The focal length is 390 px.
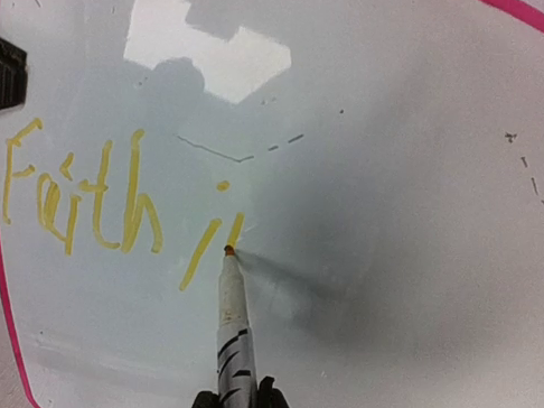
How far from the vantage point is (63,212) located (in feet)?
0.427

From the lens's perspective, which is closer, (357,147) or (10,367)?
(357,147)

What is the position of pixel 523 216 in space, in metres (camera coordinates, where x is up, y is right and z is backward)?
(-0.004, 0.084, -0.111)

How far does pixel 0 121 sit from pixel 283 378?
0.508 ft

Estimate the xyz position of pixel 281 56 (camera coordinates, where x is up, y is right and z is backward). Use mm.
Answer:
(40, 3, -99)

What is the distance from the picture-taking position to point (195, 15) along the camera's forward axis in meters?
0.096

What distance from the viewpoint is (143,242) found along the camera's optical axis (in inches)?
5.14

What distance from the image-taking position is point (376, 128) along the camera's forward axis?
10.5 cm

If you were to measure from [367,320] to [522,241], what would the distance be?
6.3cm

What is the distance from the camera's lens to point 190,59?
0.102 m

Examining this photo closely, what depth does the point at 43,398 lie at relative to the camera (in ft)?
0.641

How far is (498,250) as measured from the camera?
0.117 m

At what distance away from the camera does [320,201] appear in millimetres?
117

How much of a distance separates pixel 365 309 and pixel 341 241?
0.030m

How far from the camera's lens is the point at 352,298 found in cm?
13.1

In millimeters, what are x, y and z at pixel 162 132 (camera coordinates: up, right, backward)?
(22, -33, -112)

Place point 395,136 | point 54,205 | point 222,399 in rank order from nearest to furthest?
point 222,399 < point 395,136 < point 54,205

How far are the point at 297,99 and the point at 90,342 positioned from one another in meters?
0.144

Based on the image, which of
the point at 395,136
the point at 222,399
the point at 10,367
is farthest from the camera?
the point at 10,367

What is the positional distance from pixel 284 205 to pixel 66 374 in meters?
0.160

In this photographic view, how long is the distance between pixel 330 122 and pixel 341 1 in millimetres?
34

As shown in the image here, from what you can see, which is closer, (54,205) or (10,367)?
(54,205)

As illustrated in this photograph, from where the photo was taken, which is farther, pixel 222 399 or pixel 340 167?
pixel 340 167
